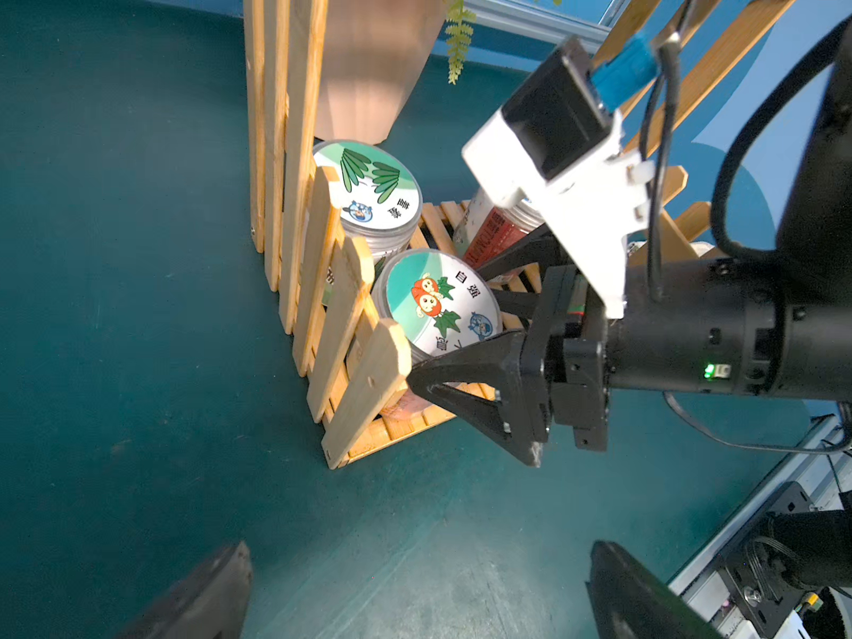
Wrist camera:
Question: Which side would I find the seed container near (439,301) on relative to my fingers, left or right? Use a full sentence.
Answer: To grasp the seed container near (439,301), the jaws have to slide right.

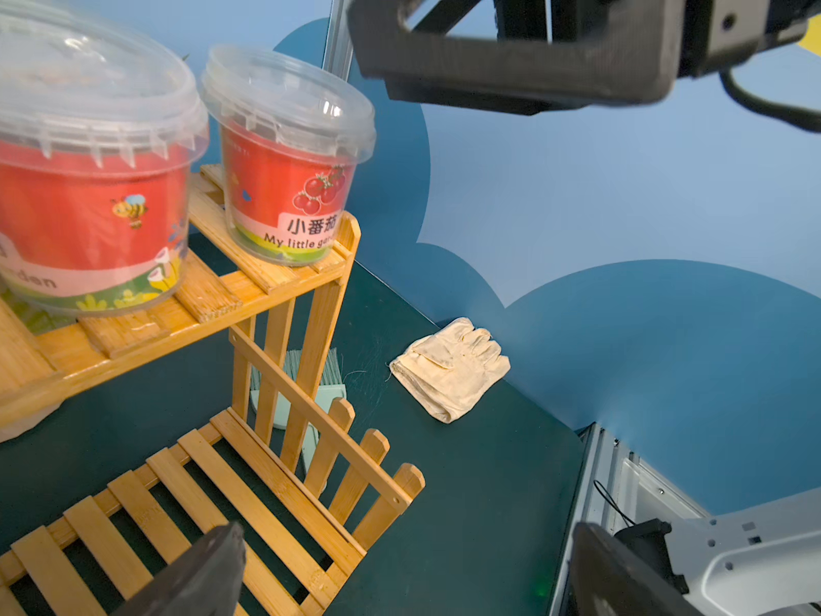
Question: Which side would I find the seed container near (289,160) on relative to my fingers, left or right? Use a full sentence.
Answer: To grasp the seed container near (289,160), the jaws have to slide left.

